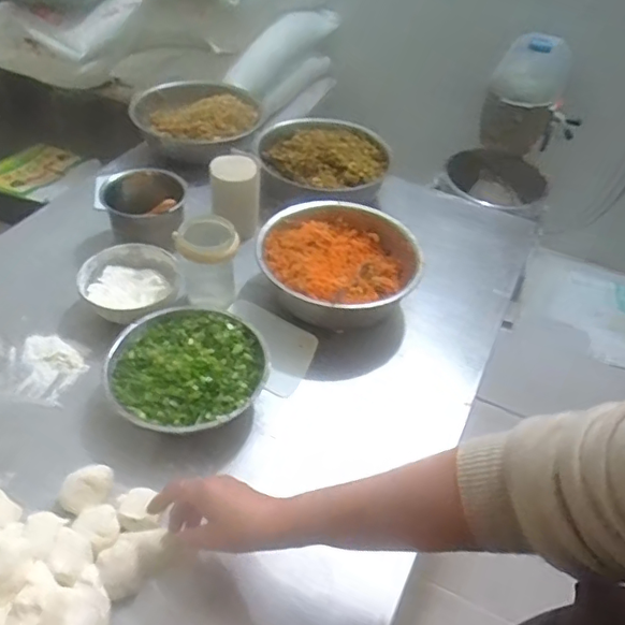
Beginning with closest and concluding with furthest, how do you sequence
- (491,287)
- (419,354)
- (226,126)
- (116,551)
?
1. (116,551)
2. (419,354)
3. (491,287)
4. (226,126)

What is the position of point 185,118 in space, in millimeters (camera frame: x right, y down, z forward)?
(-247, -376, 1150)

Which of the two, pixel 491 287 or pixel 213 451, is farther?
pixel 491 287

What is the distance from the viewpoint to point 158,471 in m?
0.696

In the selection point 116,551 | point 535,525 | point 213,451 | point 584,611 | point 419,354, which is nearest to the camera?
point 584,611

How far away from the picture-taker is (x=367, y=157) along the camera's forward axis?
1099mm

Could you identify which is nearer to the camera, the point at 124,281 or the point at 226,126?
the point at 124,281

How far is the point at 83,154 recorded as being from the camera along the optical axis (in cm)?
237.5

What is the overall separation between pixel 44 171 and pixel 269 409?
1.863 m

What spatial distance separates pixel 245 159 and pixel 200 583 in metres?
0.668

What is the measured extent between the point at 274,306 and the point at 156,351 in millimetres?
231

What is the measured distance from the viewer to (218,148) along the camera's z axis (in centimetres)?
109.2

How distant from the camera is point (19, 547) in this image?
586 mm

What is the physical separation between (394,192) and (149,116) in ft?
1.772

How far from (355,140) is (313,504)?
79.1 centimetres

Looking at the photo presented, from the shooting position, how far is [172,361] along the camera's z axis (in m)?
0.748

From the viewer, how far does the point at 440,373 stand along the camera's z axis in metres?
0.857

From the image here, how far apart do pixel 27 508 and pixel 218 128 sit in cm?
75.8

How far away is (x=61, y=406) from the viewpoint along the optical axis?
750 mm

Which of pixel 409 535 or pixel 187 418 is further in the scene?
pixel 187 418

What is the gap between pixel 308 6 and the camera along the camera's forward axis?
6.414 ft

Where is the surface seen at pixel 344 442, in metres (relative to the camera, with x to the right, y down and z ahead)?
(0.042, 0.171, 0.778)

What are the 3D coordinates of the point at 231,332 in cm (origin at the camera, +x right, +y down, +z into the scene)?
(-10.9, 2.7, 79.8)
